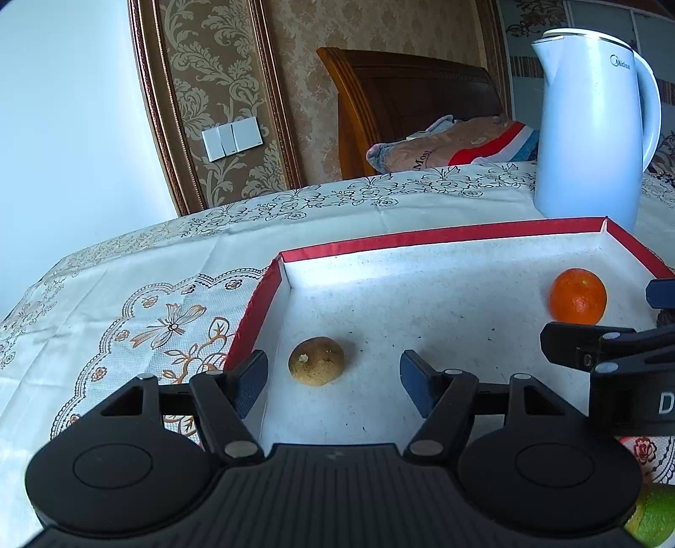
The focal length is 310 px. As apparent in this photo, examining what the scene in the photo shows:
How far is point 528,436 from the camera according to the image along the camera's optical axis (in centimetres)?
5.7

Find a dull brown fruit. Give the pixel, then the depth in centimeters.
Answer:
(317, 361), 16.4 centimeters

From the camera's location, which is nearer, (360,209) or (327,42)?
(360,209)

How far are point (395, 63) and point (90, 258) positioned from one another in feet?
4.357

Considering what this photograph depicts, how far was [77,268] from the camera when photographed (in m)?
0.438

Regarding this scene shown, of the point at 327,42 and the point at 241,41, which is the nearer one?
the point at 241,41

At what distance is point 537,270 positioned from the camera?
0.730ft

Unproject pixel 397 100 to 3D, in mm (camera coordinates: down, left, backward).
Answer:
(-731, -257, -1121)

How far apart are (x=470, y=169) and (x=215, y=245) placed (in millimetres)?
426

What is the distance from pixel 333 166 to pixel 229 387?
113.8cm

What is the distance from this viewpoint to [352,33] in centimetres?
100.3

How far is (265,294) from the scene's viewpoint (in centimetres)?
21.7

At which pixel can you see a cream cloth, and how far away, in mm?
(139, 270), 366 mm

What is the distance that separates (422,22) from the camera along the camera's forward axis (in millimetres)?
1274

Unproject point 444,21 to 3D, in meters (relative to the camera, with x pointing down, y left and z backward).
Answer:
(-1.660, -0.709, -1.416)

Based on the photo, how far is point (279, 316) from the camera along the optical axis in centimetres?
23.0

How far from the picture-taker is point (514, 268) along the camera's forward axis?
23.0 centimetres

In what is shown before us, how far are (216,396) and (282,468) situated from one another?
0.036 m
